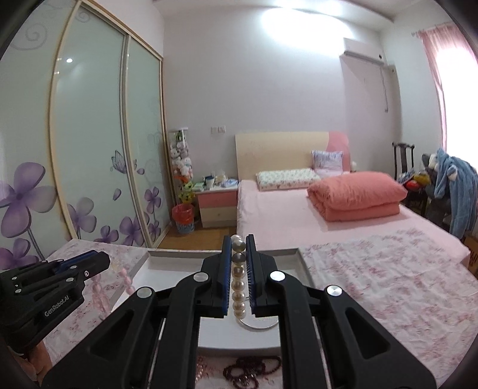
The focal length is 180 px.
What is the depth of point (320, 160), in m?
2.05
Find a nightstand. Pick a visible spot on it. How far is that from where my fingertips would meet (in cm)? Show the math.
Where the fingertips would meet: at (240, 245), depth ~ 12.9 cm
Nightstand: at (218, 203), depth ~ 205.9 cm
Forward = object depth - fingertip depth = 205.9 - 12.9 = 193.0 cm
Right of the fingertips ~ -23.1 cm
Down from the fingertips ~ 6.6 cm
Total distance = sqrt(forward**2 + right**2 + down**2) = sqrt(193.0**2 + (-23.1)**2 + 6.6**2) = 194.5 cm
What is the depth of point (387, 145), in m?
2.12
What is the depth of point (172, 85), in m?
2.02
